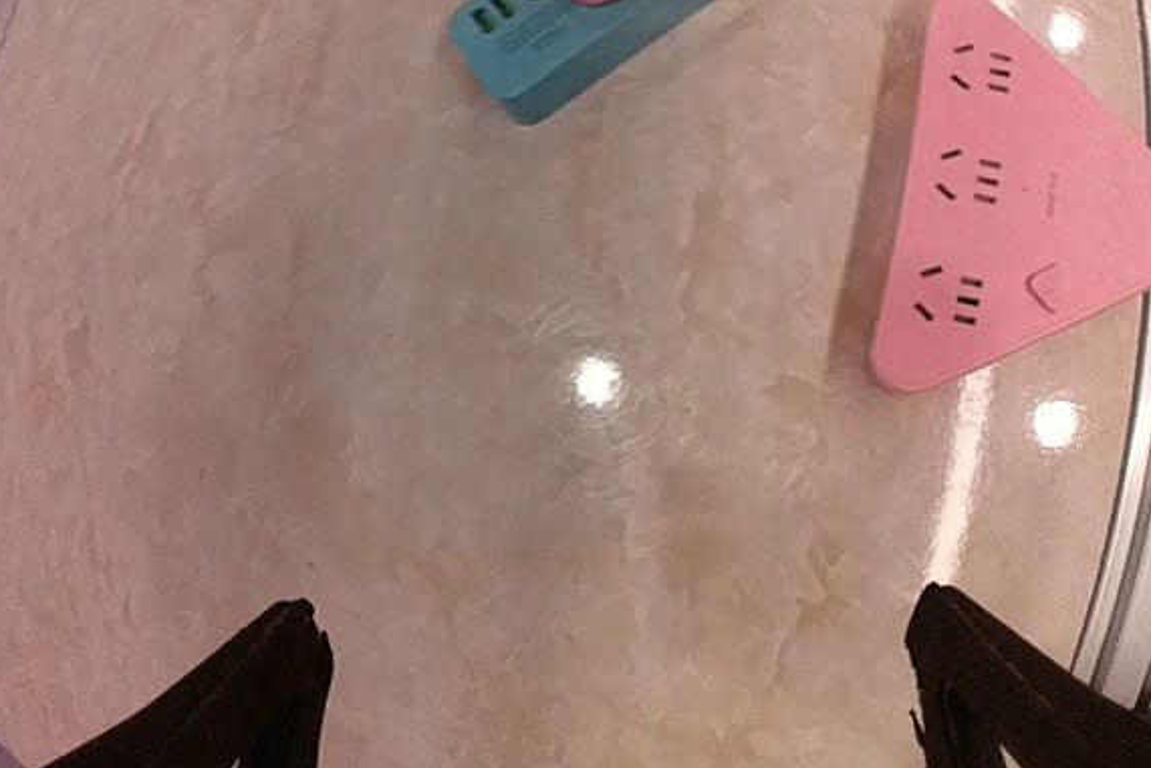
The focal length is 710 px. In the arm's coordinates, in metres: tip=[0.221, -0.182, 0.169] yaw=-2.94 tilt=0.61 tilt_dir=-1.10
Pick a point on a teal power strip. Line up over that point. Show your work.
Teal power strip: at (533, 45)
Going straight down, the gripper lands at: (693, 480)
Error right in the image ≈ -0.051 m
Error up in the image ≈ 0.161 m
Image right, in the arm's axes = (cos(yaw), sin(yaw)) = (cos(-2.94), sin(-2.94)) = (-0.980, -0.200)
Image up, in the arm's axes = (-sin(yaw), cos(yaw)) = (0.200, -0.980)
Move = error right × image right + error up × image up = -0.051 × (-0.980, -0.200) + 0.161 × (0.200, -0.980) = (0.082, -0.148) m
New position = tip + move = (0.221, -0.182) + (0.082, -0.148) = (0.303, -0.330) m
Length of the move = √(0.082² + (-0.148)²) = 0.169 m
Lined up already (within 0.02 m)? 0.169 ≥ 0.02, so no
